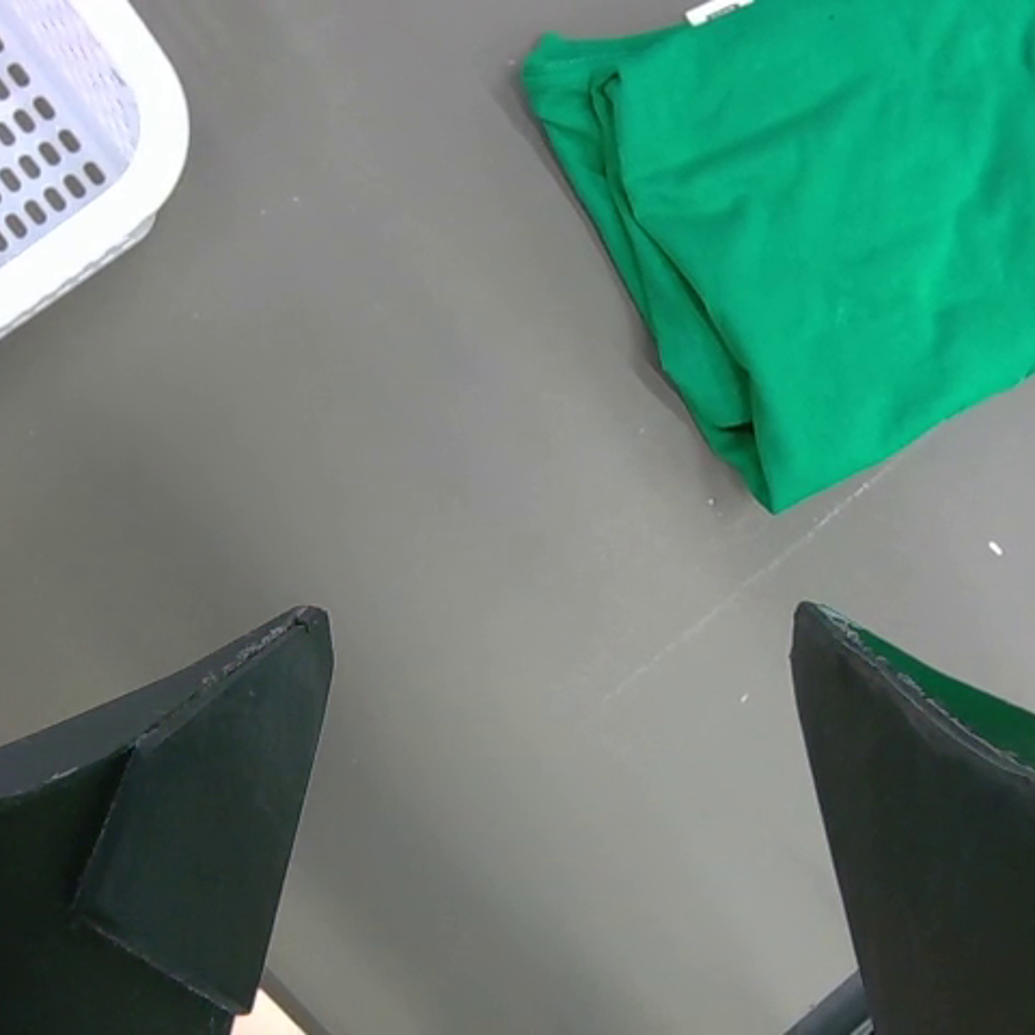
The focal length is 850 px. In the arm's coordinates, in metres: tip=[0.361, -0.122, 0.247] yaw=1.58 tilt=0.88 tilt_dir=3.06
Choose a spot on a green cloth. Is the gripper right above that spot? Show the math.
Green cloth: at (870, 210)
Going straight down, the gripper lands at: (513, 564)
Gap right in the image ~ 0.154 m
Gap up in the image ~ 0.154 m
Image right, in the arm's axes = (cos(yaw), sin(yaw)) = (cos(1.58), sin(1.58)) = (-0.009, 1.000)
Image up, in the arm's axes = (-sin(yaw), cos(yaw)) = (-1.000, -0.009)
Move = gap right * image right + gap up * image up = 0.154 * (-0.009, 1.000) + 0.154 * (-1.000, -0.009) = (-0.155, 0.153) m
Goal = tip + move = (0.361, -0.122) + (-0.155, 0.153) = (0.206, 0.031) m
Distance to move = sqrt((-0.155)**2 + 0.153**2) = 0.218 m
Lined up (within 0.02 m)? 0.218 >= 0.02, so no
